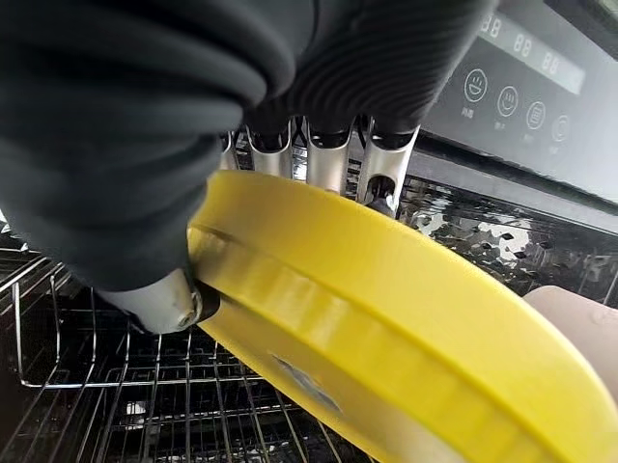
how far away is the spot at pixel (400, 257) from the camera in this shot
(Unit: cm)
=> The camera is 7.8 centimeters from the spot at pixel (400, 257).
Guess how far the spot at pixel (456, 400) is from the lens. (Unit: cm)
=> Depth: 7.2 centimeters.
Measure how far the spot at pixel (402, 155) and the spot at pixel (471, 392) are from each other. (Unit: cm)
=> Estimated: 8.4 centimeters.
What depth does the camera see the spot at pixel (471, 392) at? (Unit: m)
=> Looks like 0.071 meters.
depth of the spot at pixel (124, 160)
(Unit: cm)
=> That's 5.1 centimeters.
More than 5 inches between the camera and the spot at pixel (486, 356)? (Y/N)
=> N
